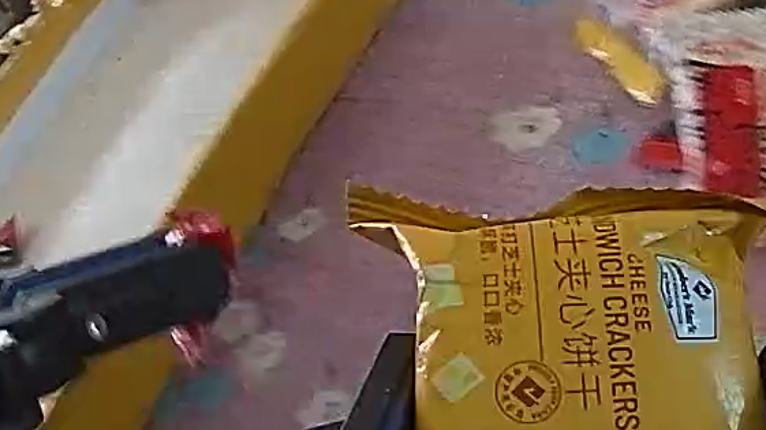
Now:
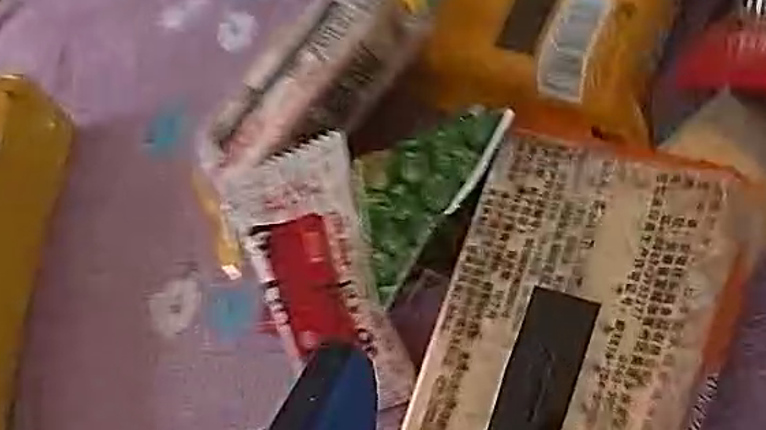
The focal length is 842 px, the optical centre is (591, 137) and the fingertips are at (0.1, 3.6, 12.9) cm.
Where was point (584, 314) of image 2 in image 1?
out of view
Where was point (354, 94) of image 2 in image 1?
out of view
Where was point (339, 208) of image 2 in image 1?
out of view
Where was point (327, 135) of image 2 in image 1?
out of view
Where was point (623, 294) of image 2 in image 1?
out of view
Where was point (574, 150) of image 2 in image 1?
out of view
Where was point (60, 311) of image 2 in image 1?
[371, 112]
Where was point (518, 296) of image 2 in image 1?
out of view
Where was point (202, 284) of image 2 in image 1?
[566, 114]
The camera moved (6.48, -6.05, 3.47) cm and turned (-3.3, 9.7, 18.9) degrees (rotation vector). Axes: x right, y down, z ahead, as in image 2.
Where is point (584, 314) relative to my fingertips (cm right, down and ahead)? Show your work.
Match in image 1: out of view, so can't triangulate
Estimated depth ~ 15.8 cm
Right of the camera = (x - centre x) * depth / focal length = (584 - 591) * 15.8 / 842 = -0.1 cm
Down from the camera = (y - centre y) * depth / focal length = (314 - 137) * 15.8 / 842 = 3.3 cm
Offset = (right, down, depth) - fingertips = (-0.1, 3.3, 15.8) - (0.1, 3.6, 12.9) = (-0.2, -0.3, 2.9) cm
Between the fingers? no
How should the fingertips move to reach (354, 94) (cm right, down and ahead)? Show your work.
Match in image 1: out of view, so can't triangulate
Estimated depth ~ 22.3 cm
Right of the camera ~ -6.5 cm
Down from the camera ~ -1.2 cm
Offset = (right, down, depth) - fingertips = (-6.5, -1.2, 22.3) - (0.1, 3.6, 12.9) = (-6.6, -4.8, 9.4) cm
Between the fingers? no
